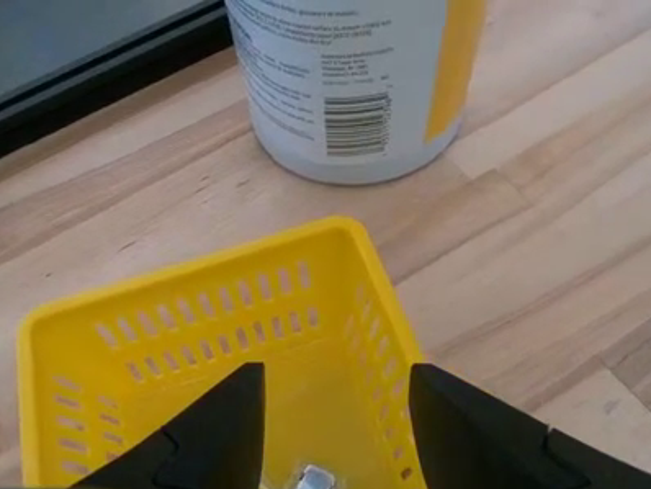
Q1. lateral offset of the yellow tray at pixel (285, 303) from the gripper fingers, in millimetres? Format: JSON Positive means left.
A1. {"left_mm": 13}

Q2. How far does the arm still need to advance before the fingertips are even with the yellow tray at pixel (285, 303), in millimetres? Format: JSON
A2. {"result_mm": 81}

